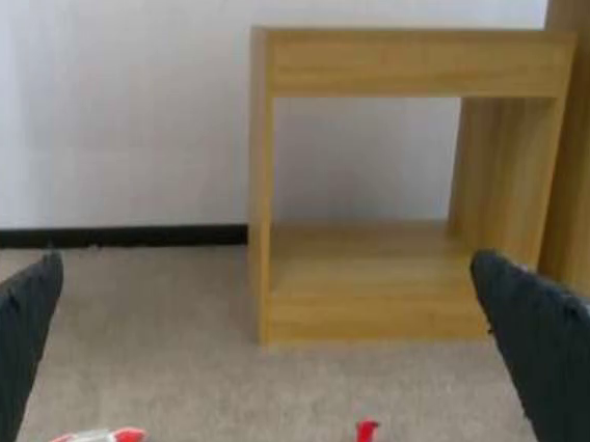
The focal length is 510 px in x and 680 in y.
Let me know how far beyond the point at (360,297) the point at (405,232) sits along the viewing direction. Report lengths in meters. Number only.
0.31
Which one is farther, camera-wise: the point at (113,19) or the point at (432,353)?
point at (113,19)
how far away is the point at (138,263) from the camera in this shot
Report lengths in meters. Number only.
1.33
How far off is the point at (25,163) from whoever took this picture (meters)? Number only.
1.33
What depth does the camera see the point at (89,136) at (meters)? Number only.
1.34
In three-dimensional space, how far apart are the point at (113,19) and the point at (138,263) (meters)? Number only.
0.50
